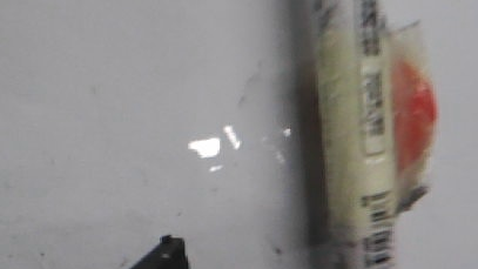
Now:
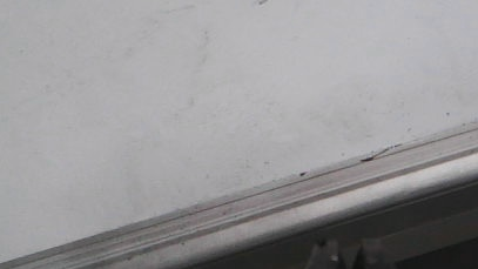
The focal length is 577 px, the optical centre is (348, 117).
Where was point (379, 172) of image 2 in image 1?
out of view
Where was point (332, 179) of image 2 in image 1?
out of view
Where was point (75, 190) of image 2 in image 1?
out of view
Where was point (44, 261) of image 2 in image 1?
out of view
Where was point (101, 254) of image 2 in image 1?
out of view
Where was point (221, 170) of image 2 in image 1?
out of view
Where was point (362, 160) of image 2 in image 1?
out of view
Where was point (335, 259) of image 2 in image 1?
on the gripper
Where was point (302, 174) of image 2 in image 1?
out of view
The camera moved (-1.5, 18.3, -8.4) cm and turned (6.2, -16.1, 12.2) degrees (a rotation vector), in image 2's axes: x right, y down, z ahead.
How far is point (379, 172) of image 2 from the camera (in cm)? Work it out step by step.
Same point in image 1: out of view, so can't triangulate
Depth by eye ≈ 20.7 cm
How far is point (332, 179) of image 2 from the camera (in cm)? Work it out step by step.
Same point in image 1: out of view, so can't triangulate
Depth by eye ≈ 20.7 cm
